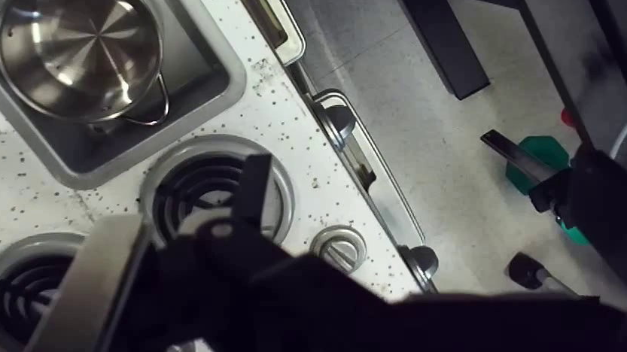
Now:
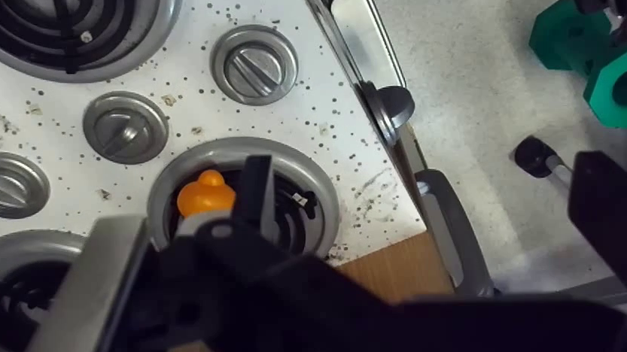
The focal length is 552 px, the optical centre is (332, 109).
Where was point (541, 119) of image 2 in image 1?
[526, 237]
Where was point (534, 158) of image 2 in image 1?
[526, 272]
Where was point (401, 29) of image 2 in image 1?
[401, 173]
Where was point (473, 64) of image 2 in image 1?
[463, 196]
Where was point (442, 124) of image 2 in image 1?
[443, 250]
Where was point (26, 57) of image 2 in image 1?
hidden
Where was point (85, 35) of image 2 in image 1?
hidden
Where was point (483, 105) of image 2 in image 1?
[476, 230]
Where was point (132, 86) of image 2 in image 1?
hidden
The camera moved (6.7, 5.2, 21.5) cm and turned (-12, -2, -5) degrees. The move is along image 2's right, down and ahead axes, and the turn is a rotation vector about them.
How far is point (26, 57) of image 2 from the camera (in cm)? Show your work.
Same point in image 1: hidden, so can't triangulate
Estimated depth ≈ 32.4 cm
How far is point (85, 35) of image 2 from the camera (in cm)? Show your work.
Same point in image 1: hidden, so can't triangulate
Estimated depth ≈ 31.6 cm
